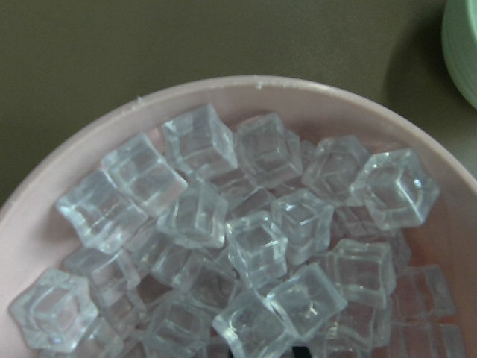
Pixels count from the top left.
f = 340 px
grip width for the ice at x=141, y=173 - 2.0 centimetres
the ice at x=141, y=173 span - 2.9 centimetres
